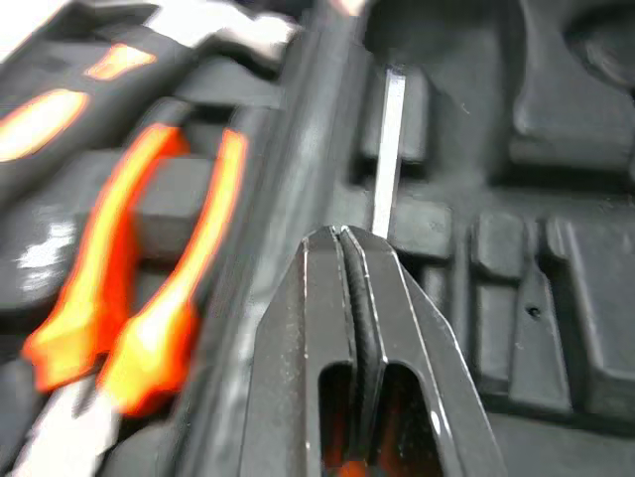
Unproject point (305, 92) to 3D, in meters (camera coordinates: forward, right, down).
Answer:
(0.143, -0.005, -0.053)

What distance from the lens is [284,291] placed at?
69mm

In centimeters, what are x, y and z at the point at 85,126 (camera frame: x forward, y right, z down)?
(14.3, -8.6, -4.1)

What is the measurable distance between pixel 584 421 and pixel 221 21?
0.190 meters

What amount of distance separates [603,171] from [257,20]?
146 mm

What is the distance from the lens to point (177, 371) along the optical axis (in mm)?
98

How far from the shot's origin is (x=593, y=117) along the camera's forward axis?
12.2 centimetres

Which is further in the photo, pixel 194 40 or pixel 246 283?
pixel 194 40

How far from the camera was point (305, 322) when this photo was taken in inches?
2.42

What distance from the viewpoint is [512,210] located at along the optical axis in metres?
0.127

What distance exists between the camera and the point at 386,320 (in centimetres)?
6.2

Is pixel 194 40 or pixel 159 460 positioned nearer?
pixel 159 460

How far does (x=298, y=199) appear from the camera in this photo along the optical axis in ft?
0.396

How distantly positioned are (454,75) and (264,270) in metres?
0.119

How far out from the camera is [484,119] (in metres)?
0.149

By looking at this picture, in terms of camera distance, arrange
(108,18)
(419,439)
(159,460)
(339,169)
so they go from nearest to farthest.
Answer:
(419,439) < (159,460) < (339,169) < (108,18)

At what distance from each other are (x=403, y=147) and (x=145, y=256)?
9.4cm

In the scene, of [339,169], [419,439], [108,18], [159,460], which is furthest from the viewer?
[108,18]

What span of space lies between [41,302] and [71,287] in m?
0.010

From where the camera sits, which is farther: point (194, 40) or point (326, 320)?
point (194, 40)

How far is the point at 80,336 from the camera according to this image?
4.05 inches

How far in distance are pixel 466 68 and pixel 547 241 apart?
0.093m

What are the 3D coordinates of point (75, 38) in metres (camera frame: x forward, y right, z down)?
(0.183, -0.115, -0.094)
